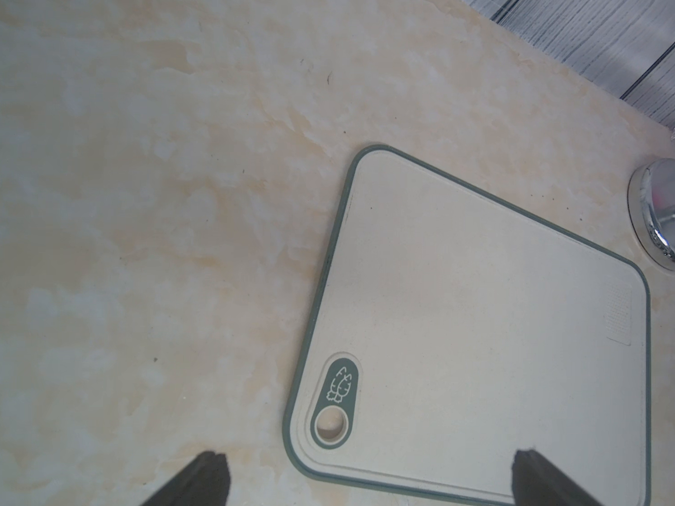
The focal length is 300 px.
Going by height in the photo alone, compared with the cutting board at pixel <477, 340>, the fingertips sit lower.
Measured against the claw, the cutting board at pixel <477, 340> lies right.
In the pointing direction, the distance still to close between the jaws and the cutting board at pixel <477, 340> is 17.4 cm.
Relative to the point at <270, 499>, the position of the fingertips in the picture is higher.
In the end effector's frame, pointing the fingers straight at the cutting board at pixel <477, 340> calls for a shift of 12.1 cm right and 9.7 cm down.
